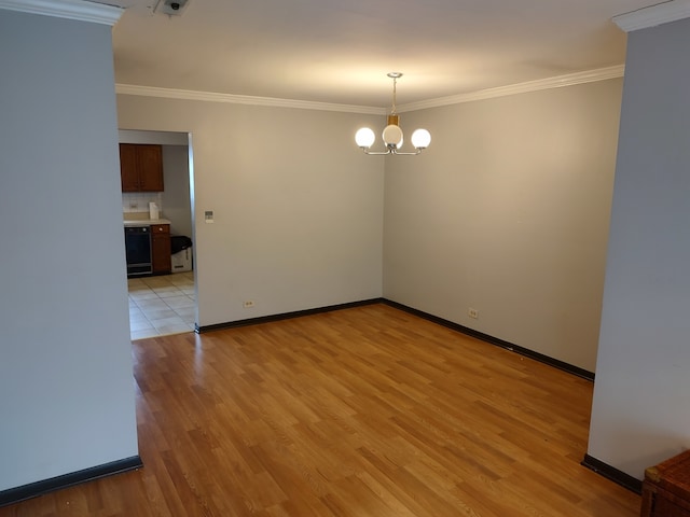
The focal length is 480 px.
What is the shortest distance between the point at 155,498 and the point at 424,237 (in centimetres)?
407

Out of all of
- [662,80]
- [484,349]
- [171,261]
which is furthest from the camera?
[171,261]

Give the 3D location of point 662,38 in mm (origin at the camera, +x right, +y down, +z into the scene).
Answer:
(1615, -1122, 2422)

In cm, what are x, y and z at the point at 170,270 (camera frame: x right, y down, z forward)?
(-309, 22, 846)

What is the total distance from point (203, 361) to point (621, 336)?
11.6 feet

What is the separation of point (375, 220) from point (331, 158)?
104 cm

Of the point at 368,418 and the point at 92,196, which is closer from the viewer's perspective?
the point at 92,196

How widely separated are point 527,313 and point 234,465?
3.12m

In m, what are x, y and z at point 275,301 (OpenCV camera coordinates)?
(-0.85, 0.52, 5.83)

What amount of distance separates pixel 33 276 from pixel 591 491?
129 inches

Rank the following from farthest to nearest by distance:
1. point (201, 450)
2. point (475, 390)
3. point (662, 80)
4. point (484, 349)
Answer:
point (484, 349) > point (475, 390) > point (201, 450) > point (662, 80)

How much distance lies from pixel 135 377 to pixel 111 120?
2.48 metres

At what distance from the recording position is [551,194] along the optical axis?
4.34m

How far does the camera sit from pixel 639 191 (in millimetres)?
2566

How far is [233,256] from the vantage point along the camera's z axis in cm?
545

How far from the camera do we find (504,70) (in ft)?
12.6

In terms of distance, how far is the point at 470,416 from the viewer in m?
3.56

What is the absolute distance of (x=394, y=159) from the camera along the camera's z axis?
616 centimetres

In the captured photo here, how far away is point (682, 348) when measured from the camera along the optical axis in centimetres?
247

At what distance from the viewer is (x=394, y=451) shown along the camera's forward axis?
3.10 m

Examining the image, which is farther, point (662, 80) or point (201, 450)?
point (201, 450)

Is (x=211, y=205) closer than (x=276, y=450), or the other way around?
(x=276, y=450)

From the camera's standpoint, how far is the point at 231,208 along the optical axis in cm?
536
